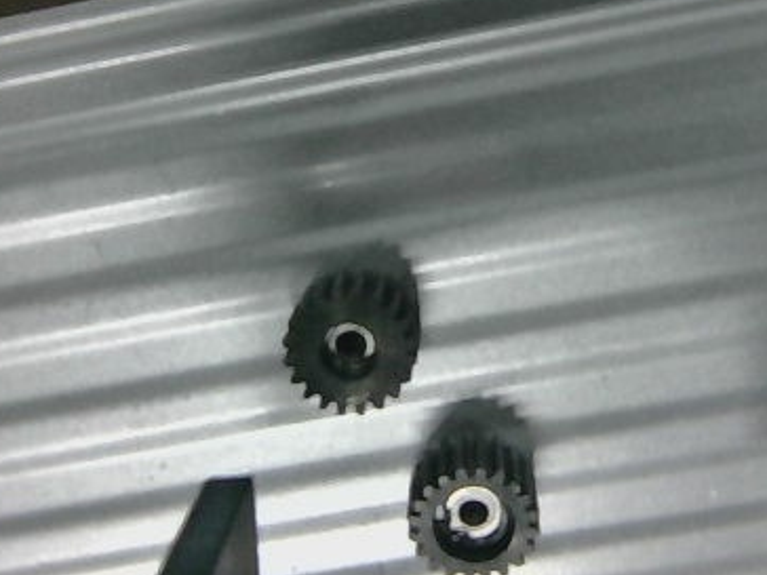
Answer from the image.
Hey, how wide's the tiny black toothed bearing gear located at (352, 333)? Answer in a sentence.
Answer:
For the tiny black toothed bearing gear located at (352, 333), the width is 0.021 meters.
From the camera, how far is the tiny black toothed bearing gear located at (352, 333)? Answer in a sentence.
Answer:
From the viewpoint of this photo, the tiny black toothed bearing gear located at (352, 333) is 0.159 meters away.
